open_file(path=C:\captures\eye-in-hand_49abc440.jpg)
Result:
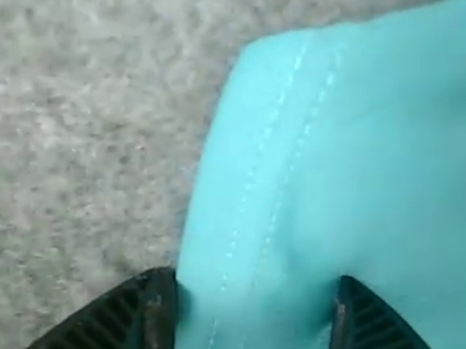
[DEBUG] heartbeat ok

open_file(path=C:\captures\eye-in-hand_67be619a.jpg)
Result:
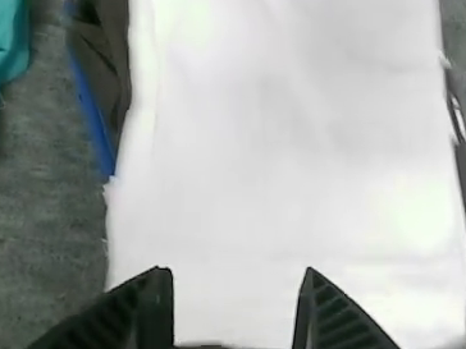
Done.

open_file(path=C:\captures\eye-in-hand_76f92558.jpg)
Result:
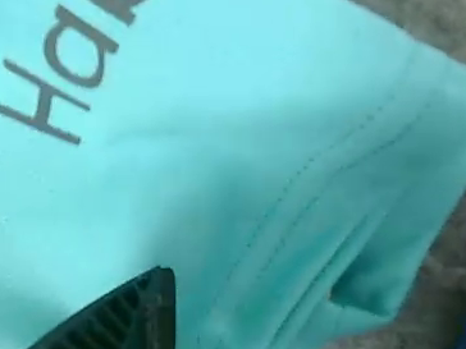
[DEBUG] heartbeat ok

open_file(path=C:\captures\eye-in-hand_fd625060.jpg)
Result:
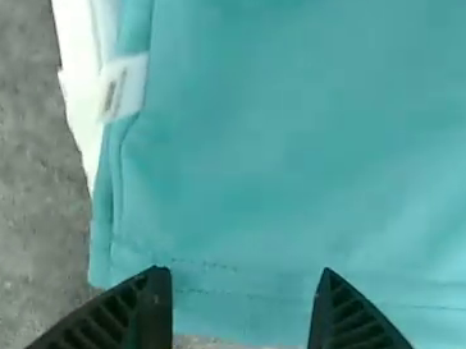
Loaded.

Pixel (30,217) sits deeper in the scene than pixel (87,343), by 12.5cm.
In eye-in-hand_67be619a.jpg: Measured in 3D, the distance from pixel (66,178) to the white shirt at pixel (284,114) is 10.9cm.
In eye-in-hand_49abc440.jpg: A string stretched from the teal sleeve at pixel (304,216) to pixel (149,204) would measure 2.9cm.
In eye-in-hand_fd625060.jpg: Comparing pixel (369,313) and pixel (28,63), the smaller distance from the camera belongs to pixel (369,313).
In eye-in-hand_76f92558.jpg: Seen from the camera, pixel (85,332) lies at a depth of 10.3cm.
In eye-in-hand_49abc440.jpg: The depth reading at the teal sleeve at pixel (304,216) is 10.8cm.
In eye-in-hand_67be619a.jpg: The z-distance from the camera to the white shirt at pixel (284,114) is 22.6cm.
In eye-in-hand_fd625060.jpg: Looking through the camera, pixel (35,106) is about 21.2cm away.
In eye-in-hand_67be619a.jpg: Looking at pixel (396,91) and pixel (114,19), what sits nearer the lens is pixel (114,19).
